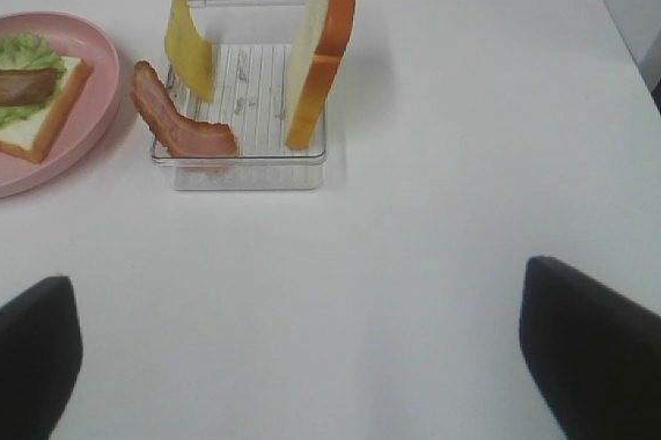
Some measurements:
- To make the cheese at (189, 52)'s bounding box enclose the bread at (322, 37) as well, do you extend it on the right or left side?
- Right.
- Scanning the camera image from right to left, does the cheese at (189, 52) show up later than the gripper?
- Yes.
